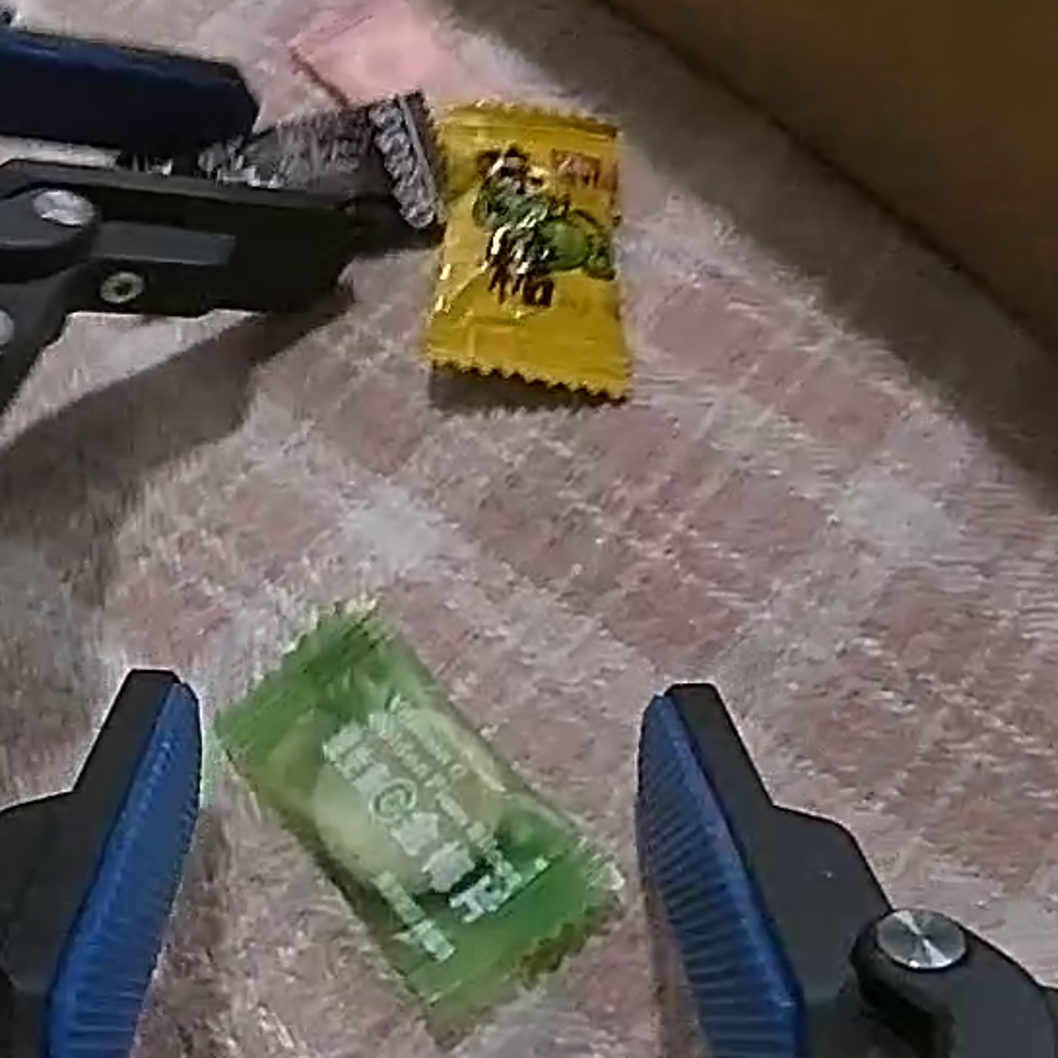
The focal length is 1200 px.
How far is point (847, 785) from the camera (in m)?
0.13
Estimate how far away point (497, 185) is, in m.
0.17
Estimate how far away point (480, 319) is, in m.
0.16
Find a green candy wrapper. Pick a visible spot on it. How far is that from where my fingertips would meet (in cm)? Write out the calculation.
Where the fingertips would meet: pixel (417, 732), depth: about 12.9 cm
Green candy wrapper: pixel (422, 829), depth: about 12.5 cm
Forward = object depth - fingertip depth = 12.5 - 12.9 = -0.4 cm
Right of the fingertips: about 0.0 cm
Down from the fingertips: about 1.0 cm
Distance = sqrt(forward^2 + right^2 + down^2) = sqrt((-0.4)^2 + 0.0^2 + 1.0^2) = 1.1 cm
